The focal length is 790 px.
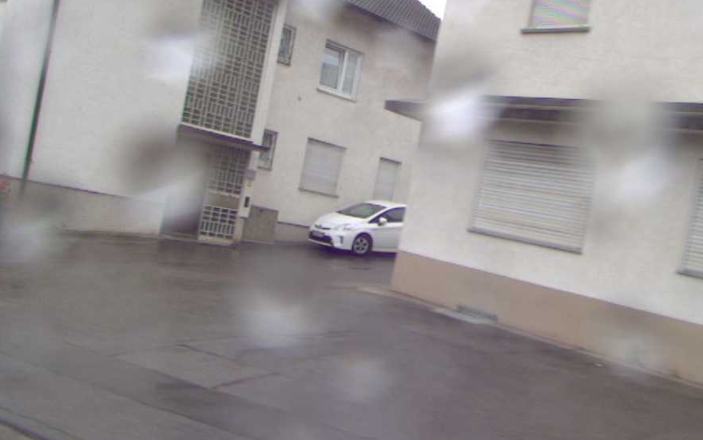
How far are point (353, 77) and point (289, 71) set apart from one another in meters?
2.47

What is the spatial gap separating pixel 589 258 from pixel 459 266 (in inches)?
97.6

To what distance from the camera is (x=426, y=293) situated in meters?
13.5

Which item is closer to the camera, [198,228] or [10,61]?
[10,61]

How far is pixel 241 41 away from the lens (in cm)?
2000

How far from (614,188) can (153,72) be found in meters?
11.5

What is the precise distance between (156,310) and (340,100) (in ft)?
46.8

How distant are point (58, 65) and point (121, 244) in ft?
12.7

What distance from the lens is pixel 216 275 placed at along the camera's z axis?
13.8 metres

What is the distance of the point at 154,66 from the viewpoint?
60.9 ft

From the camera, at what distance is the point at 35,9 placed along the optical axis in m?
17.0

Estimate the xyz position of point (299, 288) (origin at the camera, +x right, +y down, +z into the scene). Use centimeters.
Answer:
(-84, 109, 1318)

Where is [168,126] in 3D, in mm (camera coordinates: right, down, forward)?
(-4289, -2123, 18974)

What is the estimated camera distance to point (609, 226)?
435 inches

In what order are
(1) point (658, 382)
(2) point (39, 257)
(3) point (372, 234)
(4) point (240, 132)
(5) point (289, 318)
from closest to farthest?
1. (1) point (658, 382)
2. (5) point (289, 318)
3. (2) point (39, 257)
4. (4) point (240, 132)
5. (3) point (372, 234)

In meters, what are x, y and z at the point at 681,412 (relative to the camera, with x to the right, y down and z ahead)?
(3.30, 1.85, 7.68)

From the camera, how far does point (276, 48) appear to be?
20.5 metres

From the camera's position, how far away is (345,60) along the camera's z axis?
76.2 ft

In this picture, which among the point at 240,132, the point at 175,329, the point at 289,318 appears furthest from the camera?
the point at 240,132

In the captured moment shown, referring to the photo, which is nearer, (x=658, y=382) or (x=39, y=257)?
(x=658, y=382)

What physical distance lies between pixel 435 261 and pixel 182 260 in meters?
5.38

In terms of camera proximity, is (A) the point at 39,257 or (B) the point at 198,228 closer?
(A) the point at 39,257

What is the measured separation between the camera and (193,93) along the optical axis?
63.5 feet
